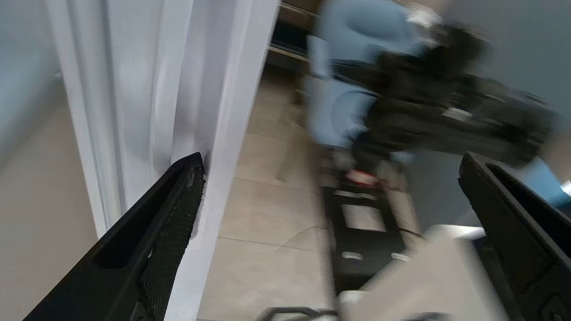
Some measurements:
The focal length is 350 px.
What's farther from the viewpoint: the spot at <408, 143> or the spot at <7, 301>? Return JSON.
=> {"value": "spot at <408, 143>"}
Find the distance between the spot at <289, 282> and the camera. [inches] A rough figure will do. Return JSON.
=> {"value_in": 54}
Given the spot at <14, 61> and the spot at <35, 274>, return the one farther from the camera. Return JSON.
=> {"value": "spot at <14, 61>"}
